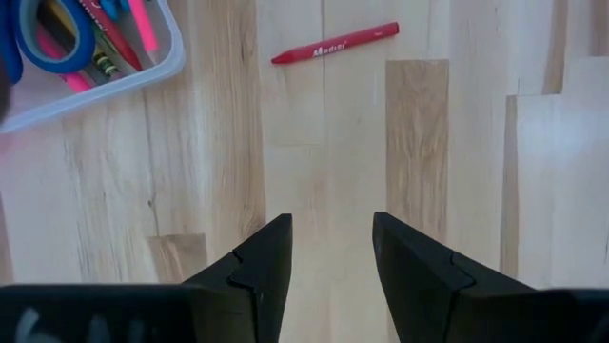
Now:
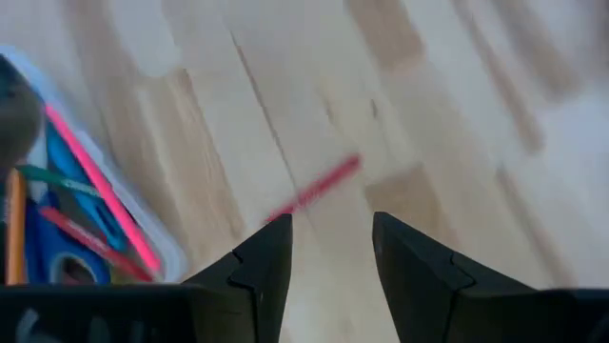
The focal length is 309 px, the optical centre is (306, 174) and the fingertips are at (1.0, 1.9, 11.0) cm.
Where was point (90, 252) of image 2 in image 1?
[77, 3]
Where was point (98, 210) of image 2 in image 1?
out of view
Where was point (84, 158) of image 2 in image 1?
out of view
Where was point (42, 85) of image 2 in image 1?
out of view
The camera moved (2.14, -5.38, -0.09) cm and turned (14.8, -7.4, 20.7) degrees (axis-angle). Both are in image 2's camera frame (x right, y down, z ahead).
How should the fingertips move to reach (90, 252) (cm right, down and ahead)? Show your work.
In image 1: (77, 3)
Lens distortion: small
Without the rotation = (77, 3) rotated by (-14.8, 7.4, -20.7) degrees = (121, 173)
Disparity in y = 173 - 252 = -79 px
Pixels from centre = 173 - 174 = -1 px
Depth = (focal length * move down - pixels from centre * move ahead) / disparity = (309 * (-5.38) - (-1) * (-0.09)) / (-79) = (-1662.42 - 0.09) / (-79) = -1662.51 / (-79) = 21.0 cm
Right of the camera: about -14.9 cm
Down from the camera: about 5.3 cm
Offset = (right, down, depth) - fingertips = (-14.9, 5.3, 21.0) - (1.0, 1.9, 11.0) = (-15.9, 3.4, 10.0) cm
If I closed now, would that point be between the fingertips? no
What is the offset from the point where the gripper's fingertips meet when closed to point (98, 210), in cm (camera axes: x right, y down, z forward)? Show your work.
In image 1: out of view, so can't triangulate
Estimated depth: about 21.9 cm
Right of the camera: about -14.9 cm
Down from the camera: about 2.5 cm
Offset = (right, down, depth) - fingertips = (-14.9, 2.5, 21.9) - (1.0, 1.9, 11.0) = (-15.9, 0.6, 10.9) cm
If I closed now, would that point be between the fingertips? no
